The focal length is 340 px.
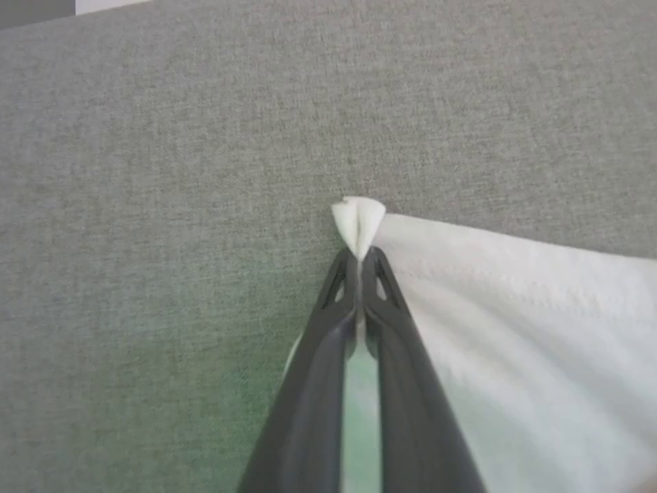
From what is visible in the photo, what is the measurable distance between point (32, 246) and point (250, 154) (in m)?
0.081

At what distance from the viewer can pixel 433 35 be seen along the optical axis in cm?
11.0

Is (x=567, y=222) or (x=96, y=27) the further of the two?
(x=96, y=27)

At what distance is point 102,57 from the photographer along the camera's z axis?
12.1 cm

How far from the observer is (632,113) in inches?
3.97

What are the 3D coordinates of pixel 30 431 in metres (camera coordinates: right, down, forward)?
(-0.099, 0.062, 0.113)

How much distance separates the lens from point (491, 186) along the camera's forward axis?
10.4 cm

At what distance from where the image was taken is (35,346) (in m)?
0.114

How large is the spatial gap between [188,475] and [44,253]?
3.42 inches

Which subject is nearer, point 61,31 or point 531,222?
point 531,222

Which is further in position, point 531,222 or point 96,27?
point 96,27

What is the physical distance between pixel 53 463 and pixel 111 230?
0.079m

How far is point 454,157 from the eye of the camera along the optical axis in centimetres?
10.5

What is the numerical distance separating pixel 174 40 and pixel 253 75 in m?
0.034

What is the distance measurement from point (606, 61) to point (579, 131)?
2.8cm

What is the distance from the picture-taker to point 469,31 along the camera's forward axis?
0.357ft

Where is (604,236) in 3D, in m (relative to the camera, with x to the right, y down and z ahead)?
(0.087, -0.003, 0.100)

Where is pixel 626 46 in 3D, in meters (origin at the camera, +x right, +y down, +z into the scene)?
(0.103, -0.069, 0.104)

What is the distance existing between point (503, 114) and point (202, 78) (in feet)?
0.334

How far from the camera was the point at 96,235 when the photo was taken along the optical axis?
11.4 cm

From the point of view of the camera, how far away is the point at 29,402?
4.48 inches
